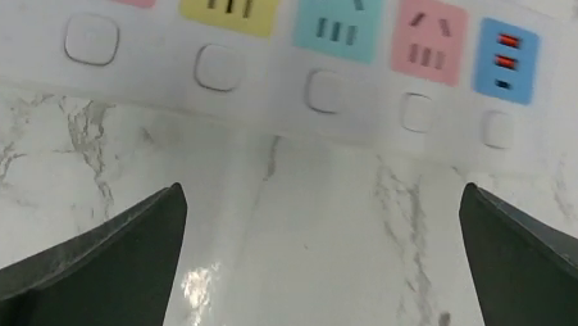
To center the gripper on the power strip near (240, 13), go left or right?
left
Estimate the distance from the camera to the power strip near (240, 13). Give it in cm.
18.0 centimetres
